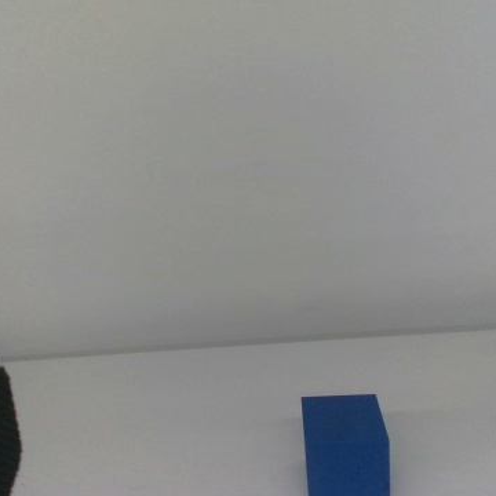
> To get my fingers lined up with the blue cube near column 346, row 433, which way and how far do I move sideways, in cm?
right 6.3 centimetres
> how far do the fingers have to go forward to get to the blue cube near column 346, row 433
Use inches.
8.1 inches
